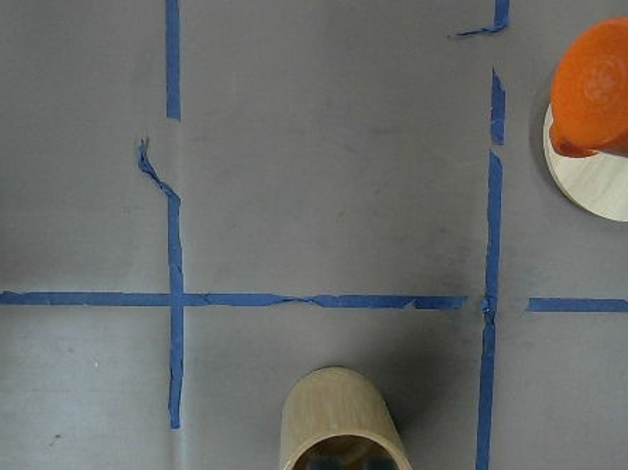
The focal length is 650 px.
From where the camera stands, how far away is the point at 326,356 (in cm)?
49.2

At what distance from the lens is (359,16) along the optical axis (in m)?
0.472

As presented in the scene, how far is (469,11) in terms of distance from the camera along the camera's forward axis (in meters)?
0.472

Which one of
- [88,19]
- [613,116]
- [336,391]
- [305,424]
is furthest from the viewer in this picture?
[88,19]

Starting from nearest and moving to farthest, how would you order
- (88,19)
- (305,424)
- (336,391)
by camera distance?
(305,424) < (336,391) < (88,19)

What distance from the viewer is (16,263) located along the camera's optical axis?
486 millimetres

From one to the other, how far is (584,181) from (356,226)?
0.545ft

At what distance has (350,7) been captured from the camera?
0.472 m

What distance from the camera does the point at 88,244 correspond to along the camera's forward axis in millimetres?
485

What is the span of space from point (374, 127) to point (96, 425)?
12.19 inches

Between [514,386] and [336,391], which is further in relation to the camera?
[514,386]

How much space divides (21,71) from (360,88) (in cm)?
24.5

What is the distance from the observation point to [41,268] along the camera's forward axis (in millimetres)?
486

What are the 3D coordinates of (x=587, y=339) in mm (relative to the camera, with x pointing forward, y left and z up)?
(492, -207, -79)

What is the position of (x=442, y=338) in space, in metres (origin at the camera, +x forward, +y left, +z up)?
(0.491, -0.097, -0.078)

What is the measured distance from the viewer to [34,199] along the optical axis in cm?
48.2

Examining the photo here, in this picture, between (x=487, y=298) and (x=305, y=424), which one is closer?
(x=305, y=424)

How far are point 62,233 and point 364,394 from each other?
9.88 inches

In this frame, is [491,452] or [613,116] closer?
[613,116]

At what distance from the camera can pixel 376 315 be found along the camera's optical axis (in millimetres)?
490

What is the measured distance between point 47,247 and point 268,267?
16.6cm

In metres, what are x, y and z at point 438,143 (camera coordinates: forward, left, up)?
(0.480, -0.091, 0.067)

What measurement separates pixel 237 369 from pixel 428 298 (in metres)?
0.154
